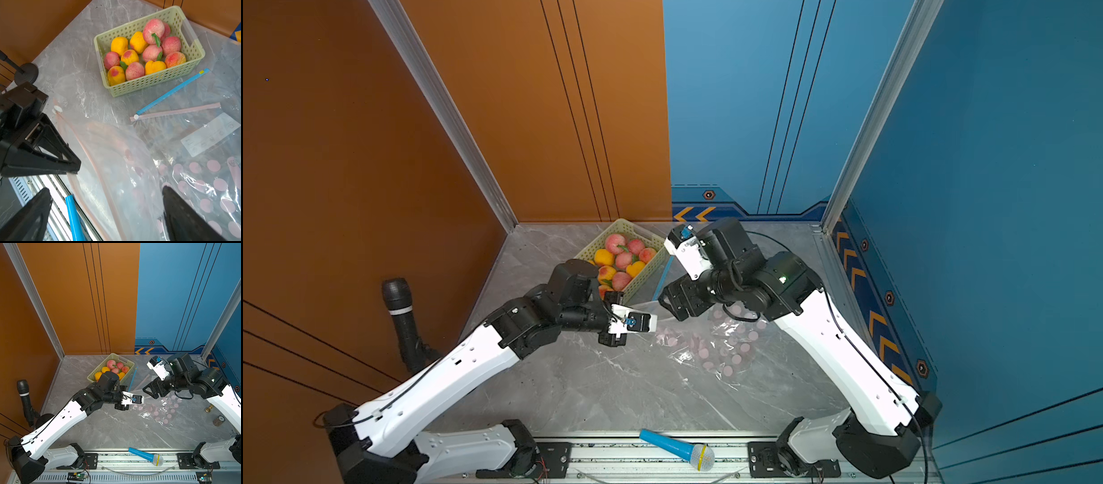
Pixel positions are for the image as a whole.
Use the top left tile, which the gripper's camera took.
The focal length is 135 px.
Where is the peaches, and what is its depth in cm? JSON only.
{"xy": [154, 27], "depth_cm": 40.4}
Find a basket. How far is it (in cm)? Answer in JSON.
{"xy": [150, 82], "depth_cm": 44.0}
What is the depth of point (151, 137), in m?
0.419
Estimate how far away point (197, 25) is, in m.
0.501
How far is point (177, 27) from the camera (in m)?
0.459
